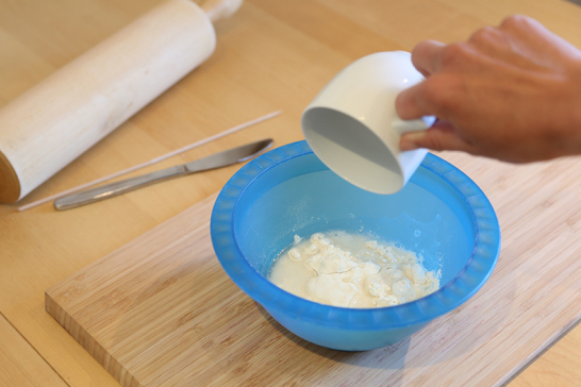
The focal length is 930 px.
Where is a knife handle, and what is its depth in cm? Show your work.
Pixel: (117, 188)
Endpoints: (54, 205), (186, 168)
Span in the image = √((186 - 54)² + (205 - 168)²) = 137 px
Physical span ≈ 11.2 cm
Depth = focal length · physical span / span in the image = 930 · 11.2 / 137 = 76.0 cm
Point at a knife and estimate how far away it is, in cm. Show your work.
Pixel: (164, 175)
Endpoints: (55, 205), (272, 141)
Span in the image = √((272 - 55)² + (205 - 141)²) = 226 px
Physical span ≈ 18.7 cm
Depth = focal length · physical span / span in the image = 930 · 18.7 / 226 = 77.0 cm
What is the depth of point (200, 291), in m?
0.669
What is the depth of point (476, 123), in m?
0.515
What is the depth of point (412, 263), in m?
0.673
